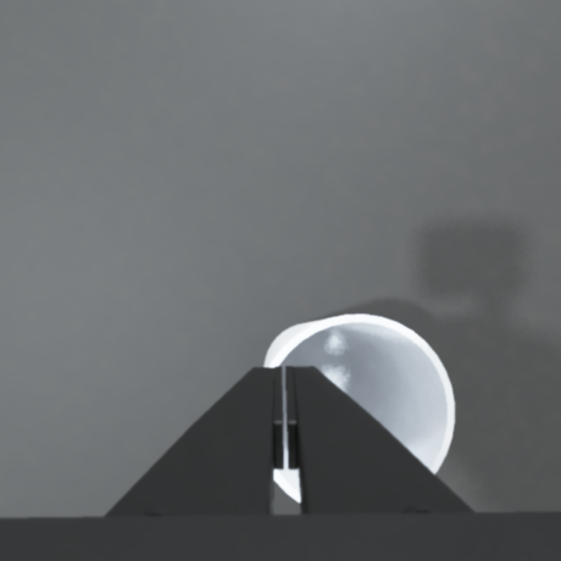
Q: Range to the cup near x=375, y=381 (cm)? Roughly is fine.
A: 26 centimetres
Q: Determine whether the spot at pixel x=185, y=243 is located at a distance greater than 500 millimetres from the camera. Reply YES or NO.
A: NO
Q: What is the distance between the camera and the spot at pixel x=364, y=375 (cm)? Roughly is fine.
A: 27 centimetres
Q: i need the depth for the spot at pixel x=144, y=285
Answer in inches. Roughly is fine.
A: 11 inches
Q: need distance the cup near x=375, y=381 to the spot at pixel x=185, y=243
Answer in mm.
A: 145 millimetres
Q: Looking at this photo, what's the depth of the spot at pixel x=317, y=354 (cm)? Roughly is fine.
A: 29 centimetres
